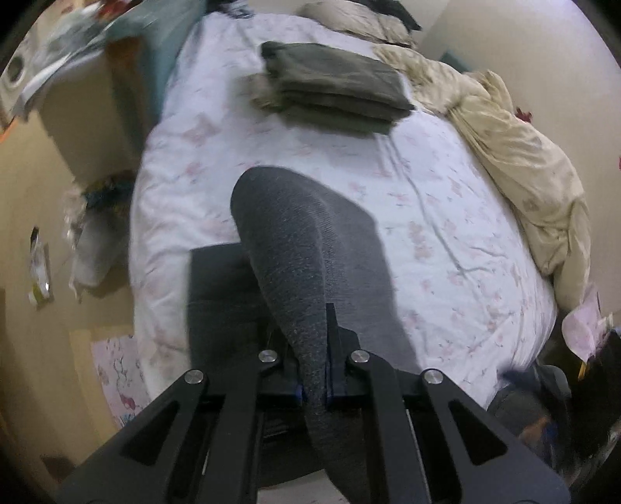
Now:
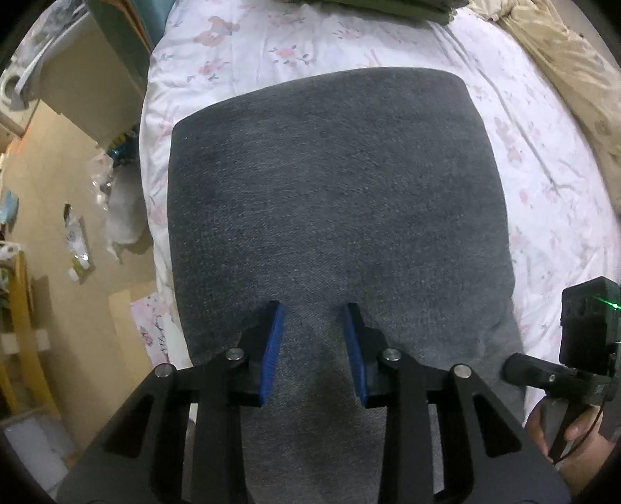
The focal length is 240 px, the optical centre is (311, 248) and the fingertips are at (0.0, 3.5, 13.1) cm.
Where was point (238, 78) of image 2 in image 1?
[212, 187]
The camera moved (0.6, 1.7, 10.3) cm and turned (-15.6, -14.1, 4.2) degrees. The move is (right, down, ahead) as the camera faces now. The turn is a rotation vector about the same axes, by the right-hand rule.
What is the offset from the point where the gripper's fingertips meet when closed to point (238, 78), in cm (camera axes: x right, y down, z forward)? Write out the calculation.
Same point in image 1: (212, 187)
Lens distortion: too large to triangulate
Depth by eye ≈ 19.2 cm
Right of the camera ≈ -7.5 cm
Down from the camera ≈ -17.5 cm
Offset = (right, down, depth) - fingertips = (-7.5, -17.5, 19.2) - (0.0, 3.5, 13.1) = (-7.5, -21.0, 6.1) cm
Between the fingers? no
